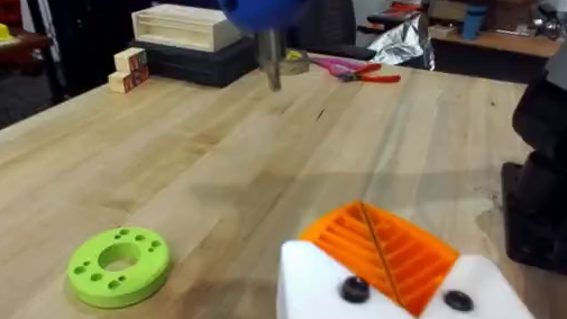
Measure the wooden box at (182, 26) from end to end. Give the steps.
Real size ≈ 22.0 cm
Opposite edges: (133, 20), (242, 35)
Apparent size = √((242 − 133)² + (35 − 20)²) = 110 px
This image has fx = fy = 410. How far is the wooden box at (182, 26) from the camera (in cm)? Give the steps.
Distance from the camera = focal length × real size / apparent size = 410 × 22.0 / 110 = 82.0 cm
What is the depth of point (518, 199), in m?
0.460
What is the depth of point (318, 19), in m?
1.463
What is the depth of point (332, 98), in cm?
75.8
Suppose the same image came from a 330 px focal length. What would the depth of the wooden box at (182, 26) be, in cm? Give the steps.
Distance from the camera = focal length × real size / apparent size = 330 × 22.0 / 110 = 66.0 cm
